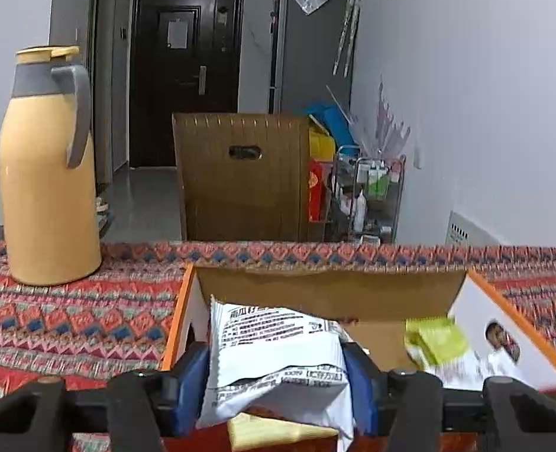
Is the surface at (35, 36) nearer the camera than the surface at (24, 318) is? No.
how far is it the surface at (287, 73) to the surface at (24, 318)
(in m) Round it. Approximately 2.8 m.
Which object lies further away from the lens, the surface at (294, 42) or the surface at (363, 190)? The surface at (294, 42).
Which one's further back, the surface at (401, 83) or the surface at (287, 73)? The surface at (287, 73).
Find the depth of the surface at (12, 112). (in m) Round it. Approximately 0.5 m.
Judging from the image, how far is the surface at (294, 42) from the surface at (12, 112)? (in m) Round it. Approximately 2.7 m.
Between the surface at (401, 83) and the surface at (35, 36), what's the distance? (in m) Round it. Approximately 2.1 m.
